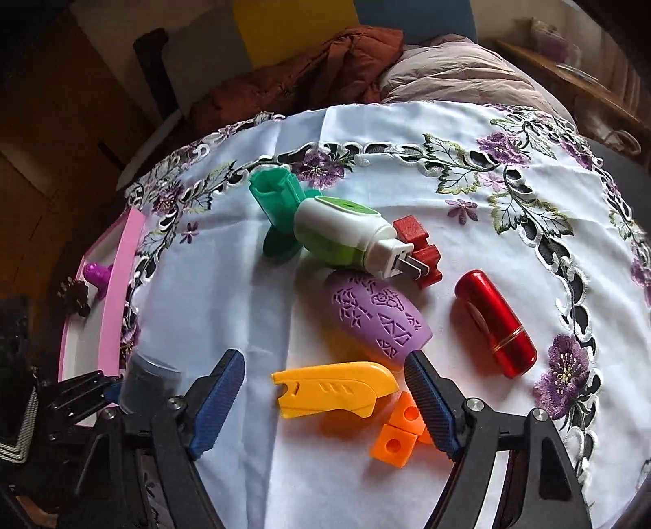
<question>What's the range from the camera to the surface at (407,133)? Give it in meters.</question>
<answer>It's 0.233 meters away.</answer>
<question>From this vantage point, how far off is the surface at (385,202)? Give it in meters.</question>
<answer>Roughly 0.197 meters.</answer>
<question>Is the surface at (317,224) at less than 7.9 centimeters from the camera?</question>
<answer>no</answer>
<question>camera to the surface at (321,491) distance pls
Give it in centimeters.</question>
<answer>The depth is 11.5 centimeters.</answer>
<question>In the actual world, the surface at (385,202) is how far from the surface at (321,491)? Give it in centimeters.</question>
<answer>Around 21.9 centimeters, point to point.</answer>
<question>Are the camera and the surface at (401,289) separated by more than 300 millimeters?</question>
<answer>no</answer>
